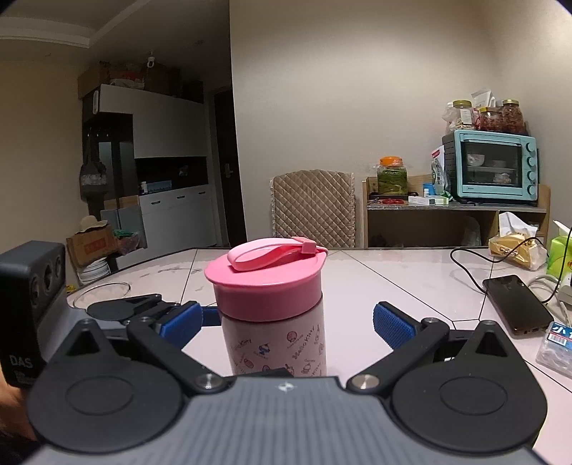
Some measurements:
Jaw opening for the wide pink cap at (x=267, y=280)?
Roughly 7.1 centimetres.

Depth-wise, the teal oven at (x=495, y=167) or the wide pink cap at (x=267, y=280): which comes first?
The wide pink cap.

What's the 3D distance the teal oven at (x=495, y=167) to the wide pink cap at (x=267, y=280)?
Roughly 117.8 centimetres.

